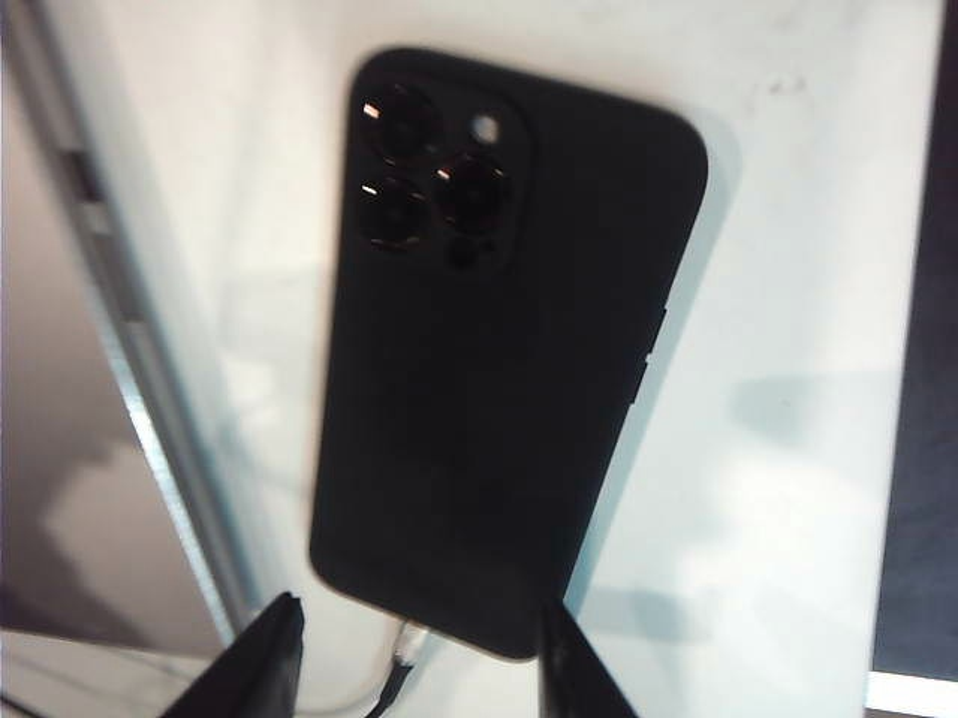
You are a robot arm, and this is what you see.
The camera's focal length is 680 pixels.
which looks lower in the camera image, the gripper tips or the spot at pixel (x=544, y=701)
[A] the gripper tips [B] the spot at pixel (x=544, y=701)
[B]
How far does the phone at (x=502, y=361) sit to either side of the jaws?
Right 11 mm.
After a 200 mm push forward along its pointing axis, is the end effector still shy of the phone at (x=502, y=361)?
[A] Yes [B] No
[B]
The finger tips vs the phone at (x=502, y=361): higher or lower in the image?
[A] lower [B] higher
[A]
